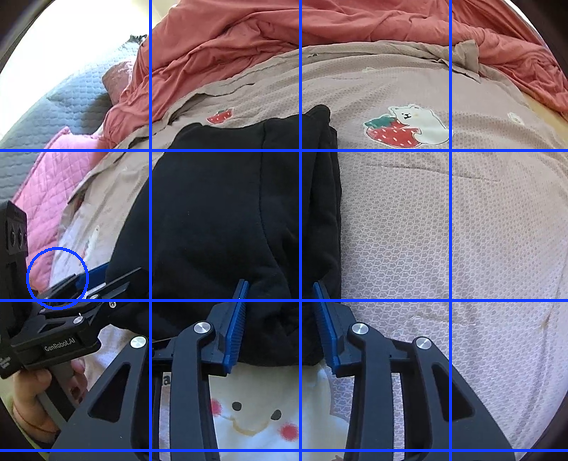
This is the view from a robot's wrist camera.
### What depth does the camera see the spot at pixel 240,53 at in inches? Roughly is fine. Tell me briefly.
The camera is 16 inches from the spot at pixel 240,53.

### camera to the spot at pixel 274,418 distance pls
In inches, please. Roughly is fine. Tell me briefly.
4 inches from the camera.

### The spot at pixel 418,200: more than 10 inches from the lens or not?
No.

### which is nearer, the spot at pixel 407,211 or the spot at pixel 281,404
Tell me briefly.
The spot at pixel 281,404, I think.

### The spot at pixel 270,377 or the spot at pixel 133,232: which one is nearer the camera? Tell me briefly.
That would be the spot at pixel 270,377.

